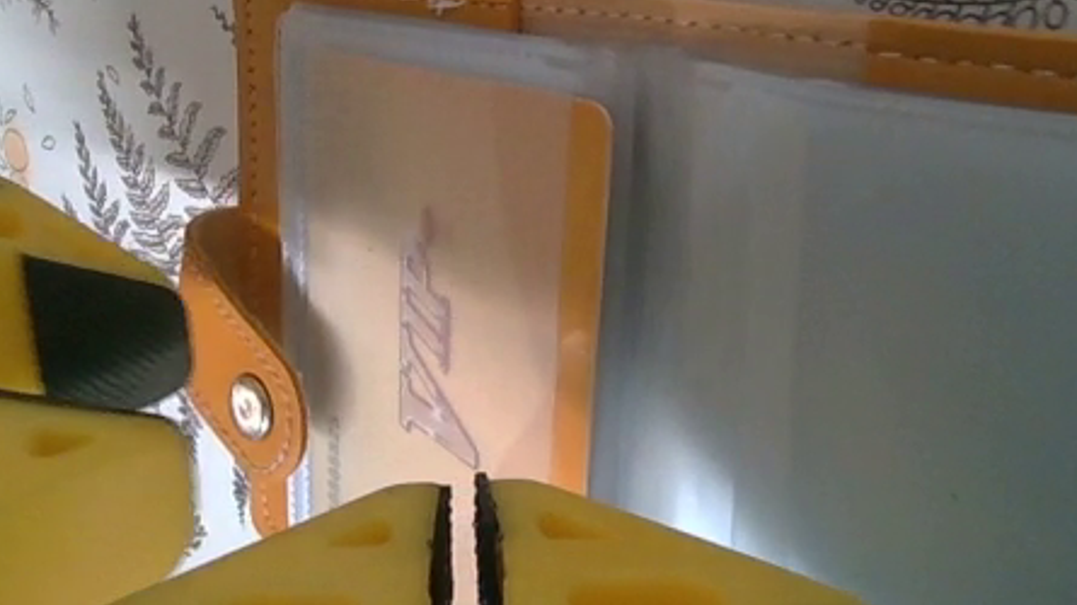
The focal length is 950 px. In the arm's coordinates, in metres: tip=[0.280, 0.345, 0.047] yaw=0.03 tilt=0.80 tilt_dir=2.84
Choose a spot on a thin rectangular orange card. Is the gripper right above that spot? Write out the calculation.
Thin rectangular orange card: pixel (446, 214)
Going straight down, the gripper lands at: (603, 439)
Offset right in the picture ≈ -0.025 m
Offset up in the picture ≈ 0.023 m
Picture right, in the arm's axes = (cos(yaw), sin(yaw)) = (cos(0.03), sin(0.03)) = (1.000, 0.030)
Picture up, in the arm's axes = (-sin(yaw), cos(yaw)) = (-0.030, 1.000)
Move = offset right * picture right + offset up * picture up = -0.025 * (1.000, 0.030) + 0.023 * (-0.030, 1.000) = (-0.026, 0.022) m
Goal = tip + move = (0.280, 0.345) + (-0.026, 0.022) = (0.254, 0.367) m
Length of the move = sqrt((-0.026)^2 + 0.022^2) = 0.034 m
Lined up (within 0.02 m)? 0.034 >= 0.02, so no
